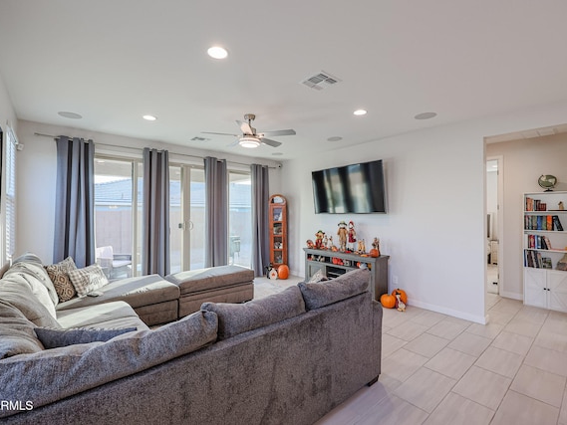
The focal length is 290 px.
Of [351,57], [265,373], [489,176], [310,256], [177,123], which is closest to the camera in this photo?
[265,373]

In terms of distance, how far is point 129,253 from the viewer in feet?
15.2

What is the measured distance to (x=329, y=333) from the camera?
196cm

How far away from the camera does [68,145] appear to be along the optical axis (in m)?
3.94

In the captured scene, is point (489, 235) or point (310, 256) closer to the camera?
point (310, 256)

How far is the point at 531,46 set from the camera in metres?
2.04

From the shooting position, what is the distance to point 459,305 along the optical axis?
12.6 feet

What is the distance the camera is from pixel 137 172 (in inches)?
184

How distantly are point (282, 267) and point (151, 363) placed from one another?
15.7 ft

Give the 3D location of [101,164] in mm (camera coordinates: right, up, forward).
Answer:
(-2797, 732, 4410)

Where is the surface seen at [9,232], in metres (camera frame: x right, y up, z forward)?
(-3.07, -0.22, 3.21)

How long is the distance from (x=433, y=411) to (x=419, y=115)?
304 cm

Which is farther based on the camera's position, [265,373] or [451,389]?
[451,389]

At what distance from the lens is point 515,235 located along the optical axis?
446cm

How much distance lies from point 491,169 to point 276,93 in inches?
225

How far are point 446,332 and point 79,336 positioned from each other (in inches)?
140

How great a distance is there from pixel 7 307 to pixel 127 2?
1.80 metres

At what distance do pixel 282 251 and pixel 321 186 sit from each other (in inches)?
70.3

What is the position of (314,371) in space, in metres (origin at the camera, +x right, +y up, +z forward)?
(0.20, -1.02, 1.85)

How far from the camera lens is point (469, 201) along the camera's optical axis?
3.70 m

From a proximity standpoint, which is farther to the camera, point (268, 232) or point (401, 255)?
point (268, 232)

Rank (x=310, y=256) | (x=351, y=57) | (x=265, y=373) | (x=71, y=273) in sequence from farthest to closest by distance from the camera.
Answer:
(x=310, y=256)
(x=71, y=273)
(x=351, y=57)
(x=265, y=373)

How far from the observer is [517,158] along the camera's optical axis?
14.5ft
